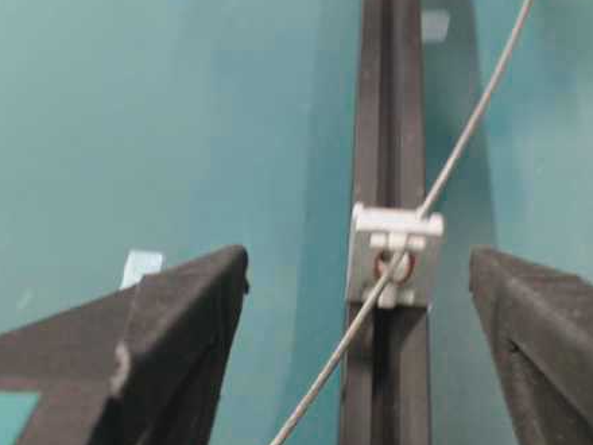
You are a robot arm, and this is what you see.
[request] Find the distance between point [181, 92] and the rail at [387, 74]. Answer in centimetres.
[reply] 8.0 centimetres
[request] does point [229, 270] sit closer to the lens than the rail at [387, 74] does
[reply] yes
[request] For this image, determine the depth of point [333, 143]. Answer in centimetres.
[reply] 29.7 centimetres
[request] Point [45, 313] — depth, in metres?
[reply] 0.249 metres
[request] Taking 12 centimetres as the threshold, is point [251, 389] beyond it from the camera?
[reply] yes
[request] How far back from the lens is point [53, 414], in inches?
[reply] 2.9 inches
